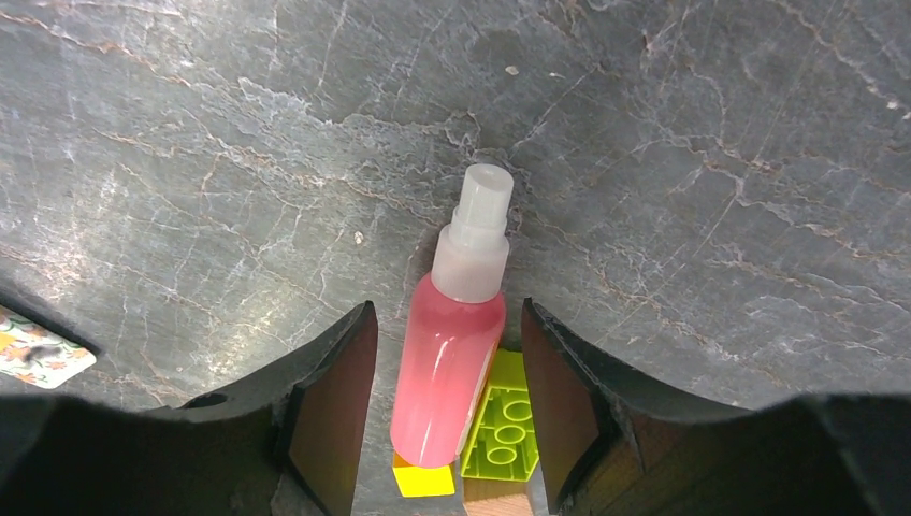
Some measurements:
Is the lime-green studded toy brick located at (x=501, y=445) inside 6.3 inches of the manipulator's finger tips?
A: Yes
B: No
A
Test item: indicate whether the small yellow cube located at (x=422, y=483) is located left or right of the gripper.
A: right
B: left
B
